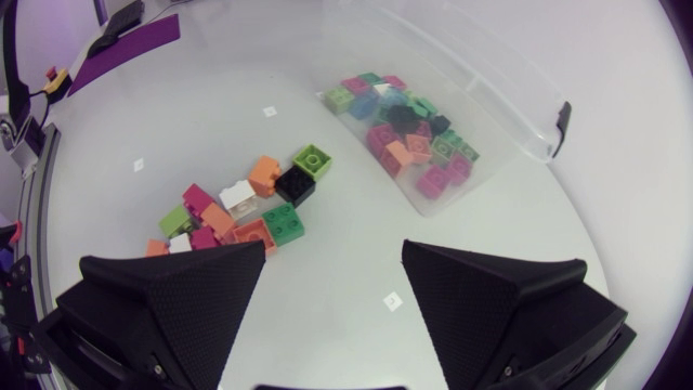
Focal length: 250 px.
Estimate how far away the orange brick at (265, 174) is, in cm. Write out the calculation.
Real size ~ 3.9 cm
Edge pixels: (257, 193), (273, 159)
Size in the image = sqrt((273 - 257)**2 + (193 - 159)**2) = 38 px
Distance from the camera = focal length * real size / size in the image = 250 * 3.9 / 38 = 25.7 cm
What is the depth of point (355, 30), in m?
0.206
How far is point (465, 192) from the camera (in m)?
0.205
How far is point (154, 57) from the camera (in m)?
0.376
